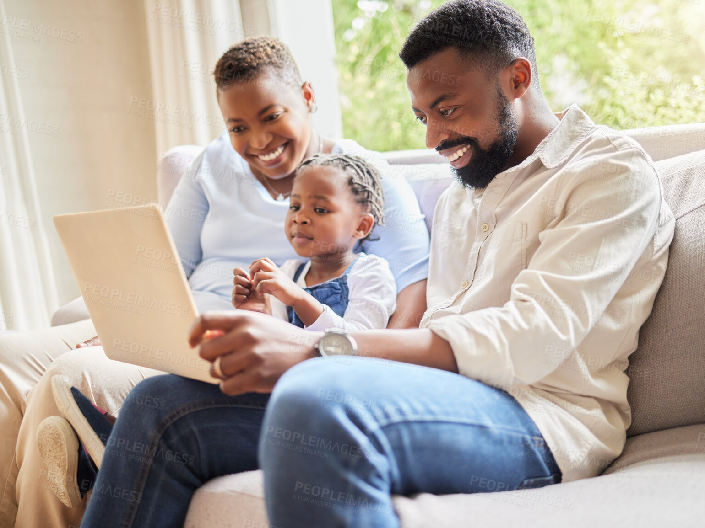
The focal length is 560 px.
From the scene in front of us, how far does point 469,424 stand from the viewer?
29.0 inches

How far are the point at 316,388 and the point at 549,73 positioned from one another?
2.31m

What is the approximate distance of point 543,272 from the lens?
832 millimetres

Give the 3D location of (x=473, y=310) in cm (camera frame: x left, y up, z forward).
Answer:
(-22, -8, 100)

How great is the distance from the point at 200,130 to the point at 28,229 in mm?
980

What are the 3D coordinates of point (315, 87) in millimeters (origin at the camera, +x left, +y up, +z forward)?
(162, 774, 2438)

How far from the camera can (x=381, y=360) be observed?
0.78 meters

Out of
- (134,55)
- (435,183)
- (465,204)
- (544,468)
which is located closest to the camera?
(544,468)

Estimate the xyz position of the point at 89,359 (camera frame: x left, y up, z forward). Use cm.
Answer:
(58, -21, 125)

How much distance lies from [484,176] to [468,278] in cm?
22

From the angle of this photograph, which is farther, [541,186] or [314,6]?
[314,6]

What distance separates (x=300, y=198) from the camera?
1.39 m

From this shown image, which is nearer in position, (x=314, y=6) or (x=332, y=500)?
(x=332, y=500)

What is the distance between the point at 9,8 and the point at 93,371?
7.63ft

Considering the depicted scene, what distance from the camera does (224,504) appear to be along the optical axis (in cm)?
86

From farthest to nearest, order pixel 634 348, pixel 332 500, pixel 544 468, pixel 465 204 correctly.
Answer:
pixel 465 204
pixel 634 348
pixel 544 468
pixel 332 500

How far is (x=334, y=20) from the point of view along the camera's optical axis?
2.99 metres

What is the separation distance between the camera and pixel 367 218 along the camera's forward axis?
4.68 feet

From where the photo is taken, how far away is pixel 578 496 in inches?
29.5

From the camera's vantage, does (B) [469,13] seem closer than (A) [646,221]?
No

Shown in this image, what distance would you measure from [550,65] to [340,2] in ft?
3.82

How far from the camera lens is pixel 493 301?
0.98 m

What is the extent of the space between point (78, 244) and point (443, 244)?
28.4 inches
